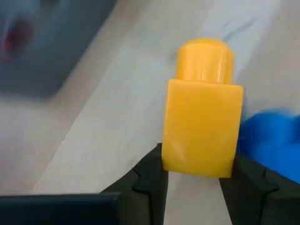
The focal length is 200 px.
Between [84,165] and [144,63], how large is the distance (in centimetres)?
9.3

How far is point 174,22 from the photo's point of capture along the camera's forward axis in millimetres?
167

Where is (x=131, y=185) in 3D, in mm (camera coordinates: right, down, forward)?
(-6, 23, 63)

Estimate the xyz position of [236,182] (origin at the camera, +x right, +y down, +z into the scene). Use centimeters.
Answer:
(3.3, 2.7, 7.4)

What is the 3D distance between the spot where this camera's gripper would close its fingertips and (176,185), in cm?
5.5

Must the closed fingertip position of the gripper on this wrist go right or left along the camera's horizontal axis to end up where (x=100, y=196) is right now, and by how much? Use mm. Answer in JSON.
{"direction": "left", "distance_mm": 31}

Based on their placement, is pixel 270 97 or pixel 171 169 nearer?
pixel 171 169

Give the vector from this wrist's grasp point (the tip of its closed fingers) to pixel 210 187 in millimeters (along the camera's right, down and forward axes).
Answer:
(24, 36, 39)

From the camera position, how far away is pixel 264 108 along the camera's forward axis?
14.7 cm

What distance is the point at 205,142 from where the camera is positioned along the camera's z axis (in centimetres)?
8.6

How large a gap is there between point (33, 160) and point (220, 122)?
15.3cm

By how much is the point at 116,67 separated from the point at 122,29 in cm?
3.3

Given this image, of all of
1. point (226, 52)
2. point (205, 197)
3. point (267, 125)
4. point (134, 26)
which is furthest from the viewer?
point (134, 26)

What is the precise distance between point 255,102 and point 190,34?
0.248 ft

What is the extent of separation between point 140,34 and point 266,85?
0.360ft

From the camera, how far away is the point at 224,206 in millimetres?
144

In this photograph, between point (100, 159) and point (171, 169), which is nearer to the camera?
point (171, 169)

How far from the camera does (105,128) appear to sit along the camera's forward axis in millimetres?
164

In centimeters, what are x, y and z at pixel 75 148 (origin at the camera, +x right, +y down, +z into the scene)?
(-5.8, 2.8, 16.6)

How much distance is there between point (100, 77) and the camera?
17.0 centimetres

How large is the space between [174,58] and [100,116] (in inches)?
2.96

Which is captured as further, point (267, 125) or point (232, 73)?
point (267, 125)

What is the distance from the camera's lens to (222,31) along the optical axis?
0.524 ft

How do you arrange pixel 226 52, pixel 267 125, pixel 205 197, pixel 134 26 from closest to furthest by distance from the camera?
1. pixel 226 52
2. pixel 267 125
3. pixel 205 197
4. pixel 134 26

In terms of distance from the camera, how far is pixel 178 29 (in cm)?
16.5

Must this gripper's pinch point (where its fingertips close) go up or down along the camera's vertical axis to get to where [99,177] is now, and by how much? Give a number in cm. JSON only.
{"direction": "down", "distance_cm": 3.0}

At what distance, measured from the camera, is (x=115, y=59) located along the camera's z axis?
0.558ft
